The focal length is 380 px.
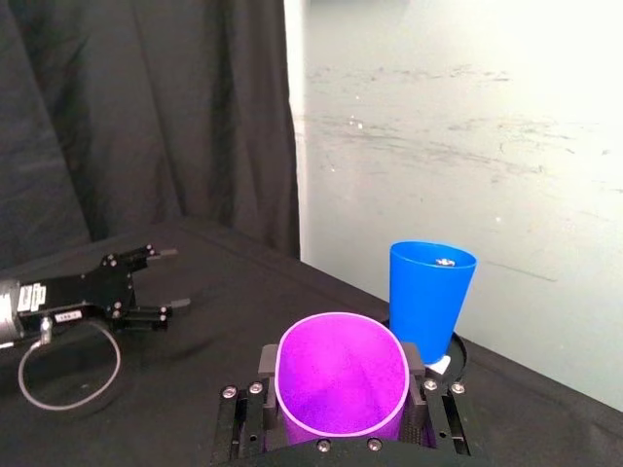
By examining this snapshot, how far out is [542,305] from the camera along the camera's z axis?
68.0cm

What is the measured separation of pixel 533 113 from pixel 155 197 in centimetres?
74.4

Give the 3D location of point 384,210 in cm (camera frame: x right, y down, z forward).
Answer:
(16.9, -5.4, 87.2)

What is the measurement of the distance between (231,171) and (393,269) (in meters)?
0.718

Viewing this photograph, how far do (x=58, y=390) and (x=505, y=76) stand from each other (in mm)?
746

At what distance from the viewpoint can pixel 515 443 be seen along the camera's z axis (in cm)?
33.6

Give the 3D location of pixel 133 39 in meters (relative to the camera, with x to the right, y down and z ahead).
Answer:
(-0.332, -0.367, 0.714)

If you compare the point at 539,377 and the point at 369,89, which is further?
the point at 369,89

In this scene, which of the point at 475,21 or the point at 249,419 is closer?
the point at 249,419

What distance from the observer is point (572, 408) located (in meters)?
0.367

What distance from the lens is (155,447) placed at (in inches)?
13.69

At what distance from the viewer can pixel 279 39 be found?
859 millimetres

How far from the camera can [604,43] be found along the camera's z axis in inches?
20.10

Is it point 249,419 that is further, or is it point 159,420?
point 159,420

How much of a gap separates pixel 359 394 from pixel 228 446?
0.069 meters

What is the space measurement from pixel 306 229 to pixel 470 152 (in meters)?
0.523

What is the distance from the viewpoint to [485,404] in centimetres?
37.5

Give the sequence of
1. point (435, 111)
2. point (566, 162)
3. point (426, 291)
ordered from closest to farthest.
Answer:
1. point (426, 291)
2. point (566, 162)
3. point (435, 111)

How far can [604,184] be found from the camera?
1.831 feet

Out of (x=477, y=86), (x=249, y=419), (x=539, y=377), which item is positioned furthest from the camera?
(x=477, y=86)

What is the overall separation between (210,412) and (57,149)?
579 mm

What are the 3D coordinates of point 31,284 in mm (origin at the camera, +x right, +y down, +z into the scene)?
(-270, 49, 368)

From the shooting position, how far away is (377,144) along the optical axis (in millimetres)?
829
